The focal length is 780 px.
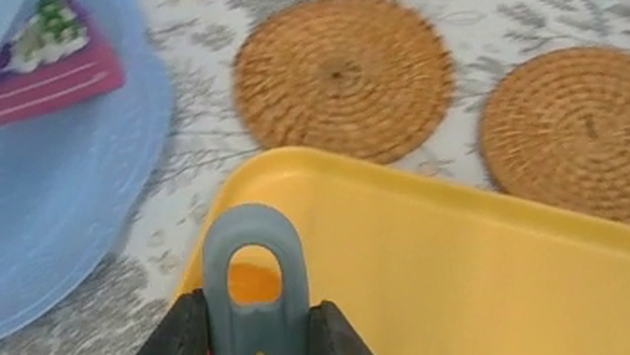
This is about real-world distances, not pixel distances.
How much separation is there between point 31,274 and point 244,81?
138 millimetres

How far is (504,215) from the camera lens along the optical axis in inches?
13.43

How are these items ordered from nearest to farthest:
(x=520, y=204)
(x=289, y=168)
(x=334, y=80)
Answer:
1. (x=520, y=204)
2. (x=289, y=168)
3. (x=334, y=80)

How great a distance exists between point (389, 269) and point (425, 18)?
0.452 feet

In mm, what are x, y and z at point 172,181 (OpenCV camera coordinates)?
(-68, 2, 366)

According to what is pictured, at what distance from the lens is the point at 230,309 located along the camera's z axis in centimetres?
13.7

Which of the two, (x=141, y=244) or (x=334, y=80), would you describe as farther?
(x=334, y=80)

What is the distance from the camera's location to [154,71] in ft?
1.236

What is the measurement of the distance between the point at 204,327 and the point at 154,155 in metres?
0.233

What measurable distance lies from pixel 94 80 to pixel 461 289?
199 millimetres

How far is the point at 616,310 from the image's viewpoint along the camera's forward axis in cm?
31.9

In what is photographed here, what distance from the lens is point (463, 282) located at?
329mm

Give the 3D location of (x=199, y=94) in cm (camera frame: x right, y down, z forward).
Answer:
(-5.8, -4.1, 39.2)

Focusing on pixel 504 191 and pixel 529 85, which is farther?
pixel 529 85

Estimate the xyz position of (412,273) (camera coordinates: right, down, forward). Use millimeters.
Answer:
(41, 41, 333)

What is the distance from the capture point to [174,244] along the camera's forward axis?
0.349 m

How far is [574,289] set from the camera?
32.5 cm

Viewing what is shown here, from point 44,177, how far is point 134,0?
4.02 inches

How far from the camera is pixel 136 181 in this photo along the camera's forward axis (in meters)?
0.348

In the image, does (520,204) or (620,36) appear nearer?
(520,204)

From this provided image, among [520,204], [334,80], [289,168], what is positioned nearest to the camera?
[520,204]

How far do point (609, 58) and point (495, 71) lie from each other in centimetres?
5.2

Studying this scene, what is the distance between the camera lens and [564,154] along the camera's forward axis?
357 millimetres
